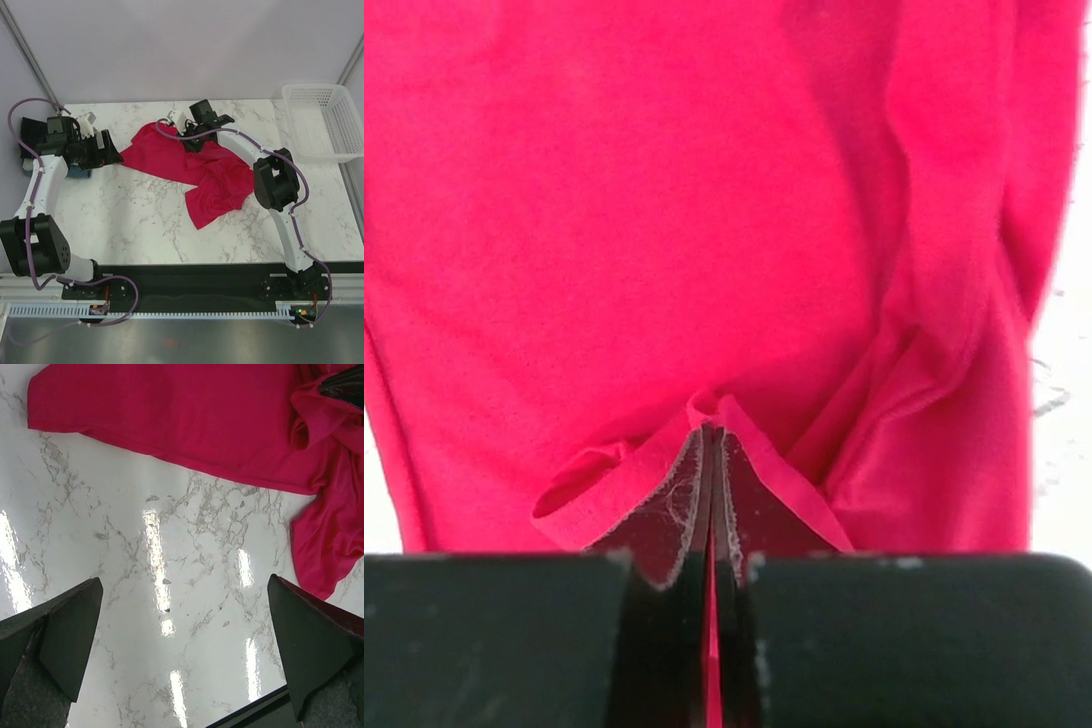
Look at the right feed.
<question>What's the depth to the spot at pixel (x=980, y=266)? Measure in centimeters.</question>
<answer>approx. 17.3 centimeters</answer>
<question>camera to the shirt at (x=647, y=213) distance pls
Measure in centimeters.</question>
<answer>approx. 18.3 centimeters</answer>
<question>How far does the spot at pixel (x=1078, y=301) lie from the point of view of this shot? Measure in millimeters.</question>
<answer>approx. 199 millimeters</answer>
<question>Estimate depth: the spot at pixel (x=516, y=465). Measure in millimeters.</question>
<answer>approx. 192 millimeters</answer>
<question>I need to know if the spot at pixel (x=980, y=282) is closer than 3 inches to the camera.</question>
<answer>no</answer>
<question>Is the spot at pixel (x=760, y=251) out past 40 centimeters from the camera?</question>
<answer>no</answer>
